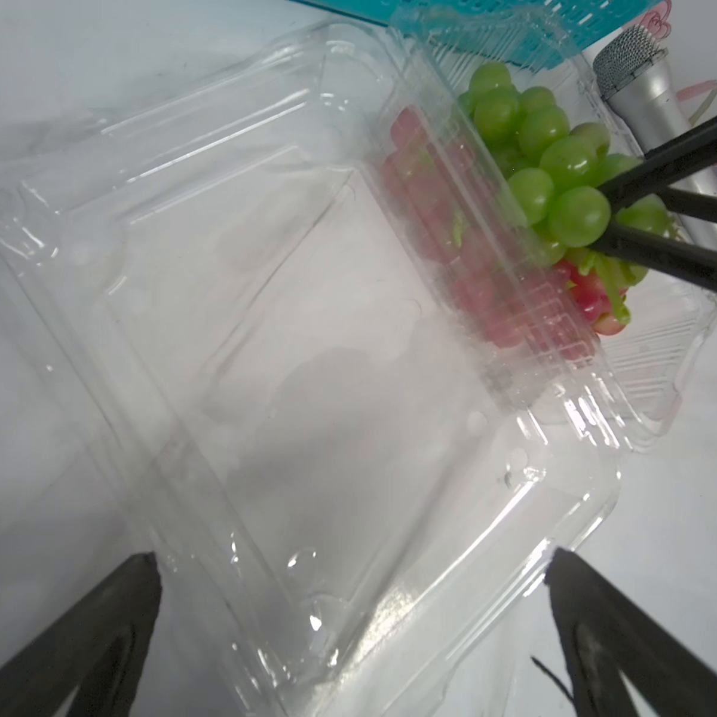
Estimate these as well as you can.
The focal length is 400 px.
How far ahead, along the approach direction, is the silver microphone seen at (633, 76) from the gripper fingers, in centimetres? That'd be 31.3 centimetres.
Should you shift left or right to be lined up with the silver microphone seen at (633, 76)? Right, I think.
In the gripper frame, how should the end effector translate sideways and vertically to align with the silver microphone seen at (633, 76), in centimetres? You'd move 22.1 centimetres to the right and 12.6 centimetres up.
